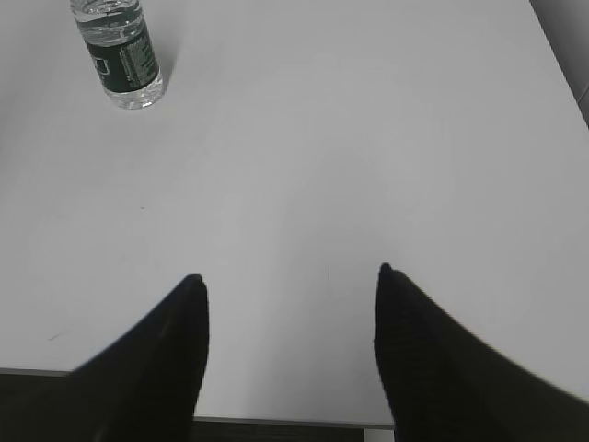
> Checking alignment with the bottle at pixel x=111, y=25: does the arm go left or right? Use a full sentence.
The side of the gripper that the bottle at pixel x=111, y=25 is on is the left.
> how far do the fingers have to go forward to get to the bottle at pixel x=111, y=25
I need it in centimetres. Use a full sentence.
The fingertips would draw level with the bottle at pixel x=111, y=25 after a forward move of 32.2 cm.
